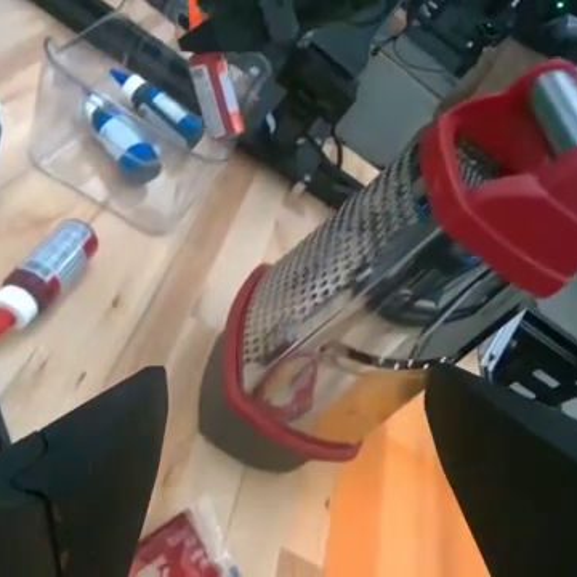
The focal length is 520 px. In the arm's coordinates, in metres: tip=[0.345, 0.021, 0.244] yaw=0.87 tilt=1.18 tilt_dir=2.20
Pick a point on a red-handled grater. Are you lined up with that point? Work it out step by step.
Red-handled grater: at (382, 305)
Going straight down, the gripper lands: below the image
Offset right in the image ≈ 0.107 m
Offset up in the image ≈ 0.129 m
Image right, in the arm's axes = (cos(yaw), sin(yaw)) = (cos(0.87), sin(0.87)) = (0.645, 0.764)
Image up, in the arm's axes = (-sin(yaw), cos(yaw)) = (-0.764, 0.645)
Move = offset right * image right + offset up * image up = 0.107 * (0.645, 0.764) + 0.129 * (-0.764, 0.645) = (-0.030, 0.165) m
Target = tip + move = (0.345, 0.021) + (-0.030, 0.165) = (0.315, 0.186) m
Length of the move = sqrt((-0.030)^2 + 0.165^2) = 0.168 m
Lined up (within 0.02 m)? 0.168 >= 0.02, so no
